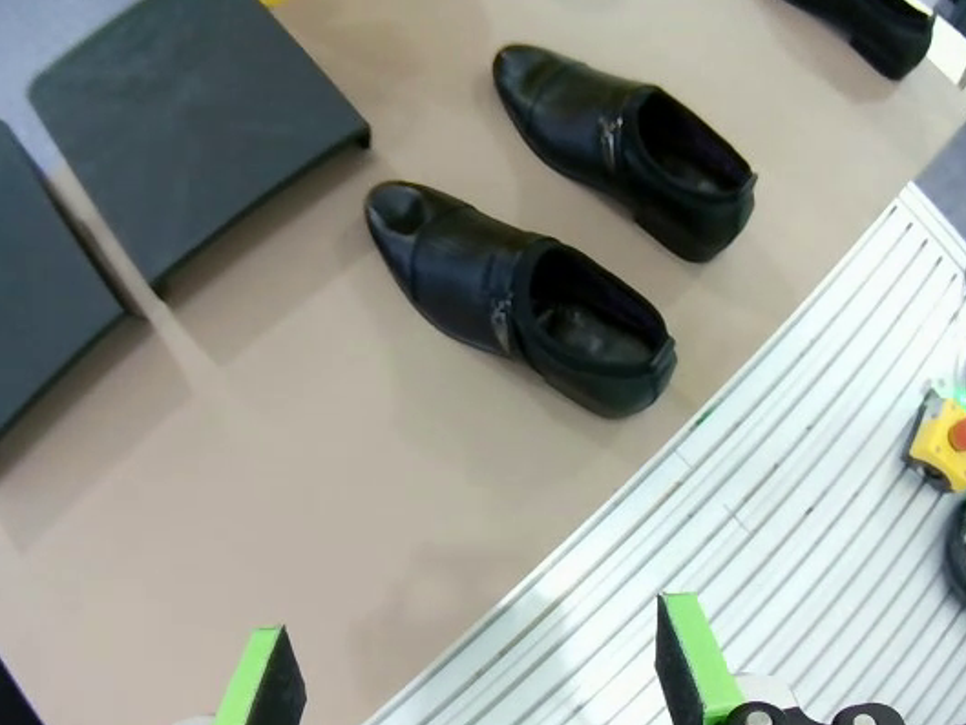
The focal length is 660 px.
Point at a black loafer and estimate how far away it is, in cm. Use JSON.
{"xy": [888, 30], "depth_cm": 52.1}
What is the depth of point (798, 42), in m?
0.581
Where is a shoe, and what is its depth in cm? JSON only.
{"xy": [514, 294], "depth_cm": 43.0}
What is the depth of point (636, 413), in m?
0.460
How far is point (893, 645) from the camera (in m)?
0.603
